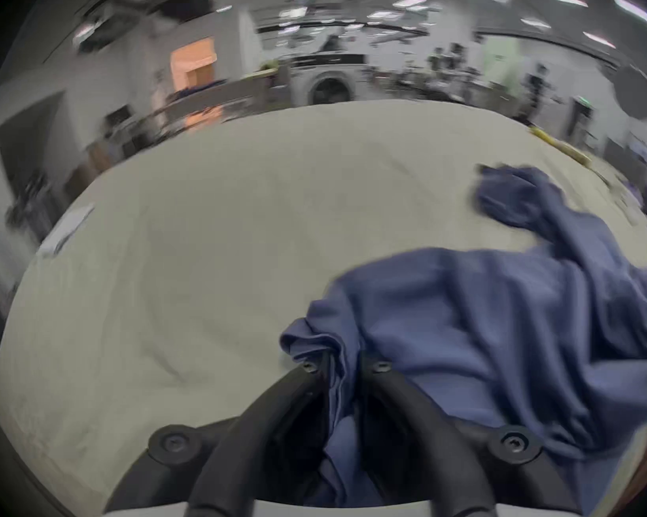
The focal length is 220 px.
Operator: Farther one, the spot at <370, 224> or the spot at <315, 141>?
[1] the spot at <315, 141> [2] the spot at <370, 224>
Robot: [1] the spot at <315, 141>
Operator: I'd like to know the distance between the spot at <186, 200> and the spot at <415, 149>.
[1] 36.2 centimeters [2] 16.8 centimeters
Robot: [1] 36.2 centimeters
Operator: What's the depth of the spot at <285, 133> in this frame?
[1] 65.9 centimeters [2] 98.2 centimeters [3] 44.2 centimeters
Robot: [3] 44.2 centimeters
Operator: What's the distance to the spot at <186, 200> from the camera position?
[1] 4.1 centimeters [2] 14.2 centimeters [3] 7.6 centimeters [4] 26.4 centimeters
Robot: [4] 26.4 centimeters
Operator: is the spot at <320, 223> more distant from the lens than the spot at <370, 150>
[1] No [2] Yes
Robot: [1] No
